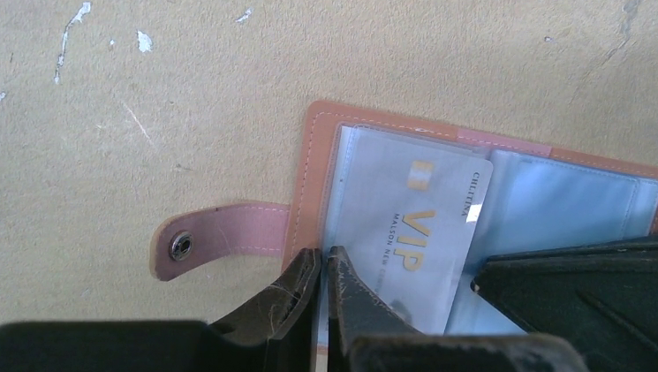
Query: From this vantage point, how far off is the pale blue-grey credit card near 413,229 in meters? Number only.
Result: 0.147
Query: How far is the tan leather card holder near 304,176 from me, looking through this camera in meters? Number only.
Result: 0.149
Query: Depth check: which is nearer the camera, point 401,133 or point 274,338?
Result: point 274,338
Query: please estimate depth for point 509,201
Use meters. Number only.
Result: 0.151
